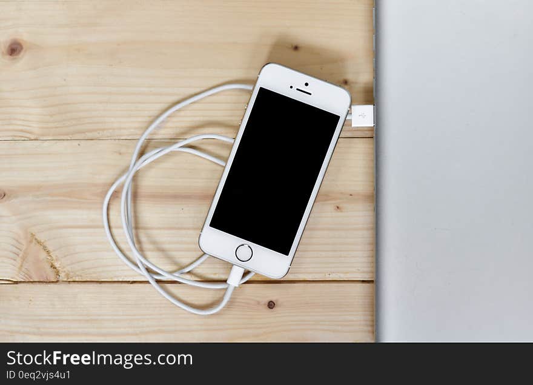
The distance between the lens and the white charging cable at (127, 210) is 45.5cm.
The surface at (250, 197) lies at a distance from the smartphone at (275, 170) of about 2.2cm.
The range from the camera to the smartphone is 43.6cm.
